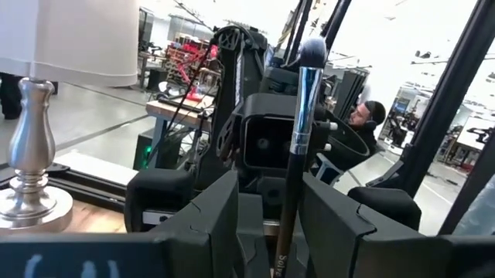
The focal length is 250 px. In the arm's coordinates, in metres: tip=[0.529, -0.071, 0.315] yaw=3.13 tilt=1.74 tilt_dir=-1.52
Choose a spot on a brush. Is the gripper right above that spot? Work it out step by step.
Brush: at (298, 139)
Spot straight below the gripper: (243, 269)
Error right in the image ≈ 0.000 m
Error up in the image ≈ -0.014 m (as if seen from straight overhead; perspective puts the point's pixel above the landing spot)
Image right, in the arm's axes = (cos(yaw), sin(yaw)) = (cos(3.13), sin(3.13)) = (-1.000, 0.012)
Image up, in the arm's axes = (-sin(yaw), cos(yaw)) = (-0.012, -1.000)
Move = error right * image right + error up * image up = 0.000 * (-1.000, 0.012) + (-0.014) * (-0.012, -1.000) = (0.000, 0.014) m
Goal = tip + move = (0.529, -0.071) + (0.000, 0.014) = (0.529, -0.057) m
Length of the move = sqrt(0.000^2 + 0.014^2) = 0.014 m
Lined up (within 0.02 m)? 0.014 < 0.02, so yes
